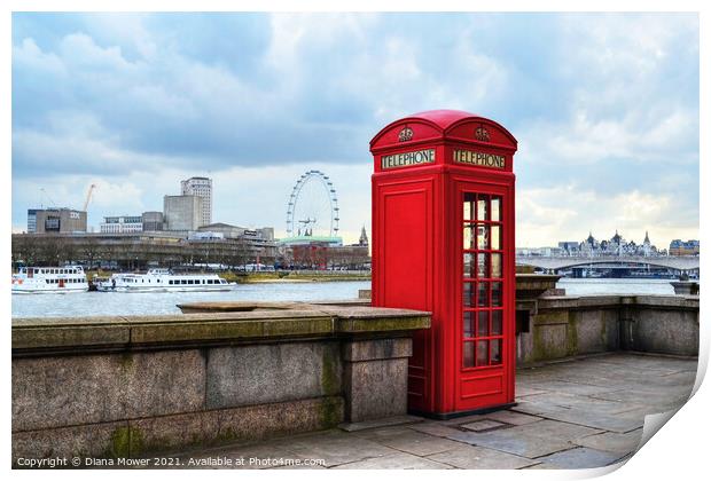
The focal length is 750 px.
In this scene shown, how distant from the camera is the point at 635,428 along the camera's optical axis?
20.9ft

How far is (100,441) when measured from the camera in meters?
4.97

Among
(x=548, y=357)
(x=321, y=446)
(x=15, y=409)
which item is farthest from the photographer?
(x=548, y=357)

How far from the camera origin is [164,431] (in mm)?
5246

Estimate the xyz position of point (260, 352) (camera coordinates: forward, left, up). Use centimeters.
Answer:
(574, 73, -86)

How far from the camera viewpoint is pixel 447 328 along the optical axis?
21.4 ft

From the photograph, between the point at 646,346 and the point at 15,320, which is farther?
the point at 646,346

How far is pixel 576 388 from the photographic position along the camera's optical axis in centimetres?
830

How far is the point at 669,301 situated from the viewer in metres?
11.2

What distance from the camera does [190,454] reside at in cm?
528

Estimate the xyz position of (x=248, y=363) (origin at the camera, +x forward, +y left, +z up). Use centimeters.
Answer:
(569, 81, -94)

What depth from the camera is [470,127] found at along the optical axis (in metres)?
6.75

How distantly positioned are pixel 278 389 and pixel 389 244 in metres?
1.83

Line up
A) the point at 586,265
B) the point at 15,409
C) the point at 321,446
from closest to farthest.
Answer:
1. the point at 15,409
2. the point at 321,446
3. the point at 586,265

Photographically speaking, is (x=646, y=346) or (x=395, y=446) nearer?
(x=395, y=446)

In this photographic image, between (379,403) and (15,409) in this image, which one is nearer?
(15,409)

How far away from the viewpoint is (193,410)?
5402 mm

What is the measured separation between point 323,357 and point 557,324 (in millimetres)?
5476

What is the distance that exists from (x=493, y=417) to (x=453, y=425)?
55 cm

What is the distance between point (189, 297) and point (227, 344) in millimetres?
58024

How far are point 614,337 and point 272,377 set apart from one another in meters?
7.54

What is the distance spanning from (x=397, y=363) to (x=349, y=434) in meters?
0.82

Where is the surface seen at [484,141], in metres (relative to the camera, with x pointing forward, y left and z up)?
(6.85, -1.18, 0.91)
